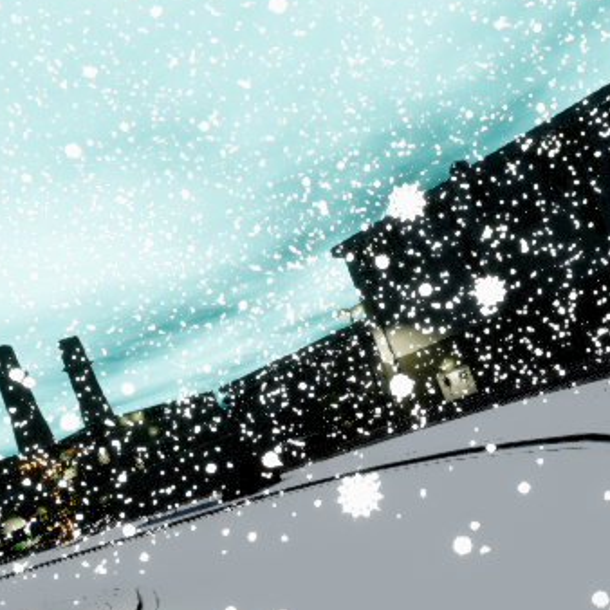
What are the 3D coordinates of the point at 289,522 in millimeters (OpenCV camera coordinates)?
(-488, 7482, 18996)

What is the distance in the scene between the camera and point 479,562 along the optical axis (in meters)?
8.24

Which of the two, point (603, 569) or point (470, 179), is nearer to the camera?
point (603, 569)

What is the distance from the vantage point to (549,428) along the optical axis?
623 inches

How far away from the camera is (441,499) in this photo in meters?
13.6

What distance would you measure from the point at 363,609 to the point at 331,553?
4404 mm

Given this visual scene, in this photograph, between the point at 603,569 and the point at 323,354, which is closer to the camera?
the point at 603,569

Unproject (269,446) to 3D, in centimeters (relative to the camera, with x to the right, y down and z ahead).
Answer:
(-191, 839, 3320)

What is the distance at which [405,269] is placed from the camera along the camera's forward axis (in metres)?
47.7

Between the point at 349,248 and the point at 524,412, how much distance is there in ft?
98.1

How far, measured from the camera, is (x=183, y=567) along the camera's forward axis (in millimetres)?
18411

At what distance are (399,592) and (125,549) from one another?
89.8ft

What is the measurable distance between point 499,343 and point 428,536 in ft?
111

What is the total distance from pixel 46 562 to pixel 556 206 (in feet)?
141

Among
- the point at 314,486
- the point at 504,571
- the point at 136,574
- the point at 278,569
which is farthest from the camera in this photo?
the point at 314,486

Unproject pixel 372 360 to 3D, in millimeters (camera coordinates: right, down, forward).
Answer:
(6367, 5253, 52058)

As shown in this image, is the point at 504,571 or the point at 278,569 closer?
the point at 504,571

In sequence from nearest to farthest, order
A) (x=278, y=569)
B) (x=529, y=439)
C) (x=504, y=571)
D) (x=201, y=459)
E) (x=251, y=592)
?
1. (x=504, y=571)
2. (x=251, y=592)
3. (x=278, y=569)
4. (x=529, y=439)
5. (x=201, y=459)

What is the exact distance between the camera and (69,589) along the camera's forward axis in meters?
24.3

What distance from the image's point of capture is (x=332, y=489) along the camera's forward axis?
74.6ft

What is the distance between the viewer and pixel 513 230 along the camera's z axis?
41900 mm

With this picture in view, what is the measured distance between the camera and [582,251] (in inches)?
1459

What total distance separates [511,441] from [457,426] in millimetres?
9540
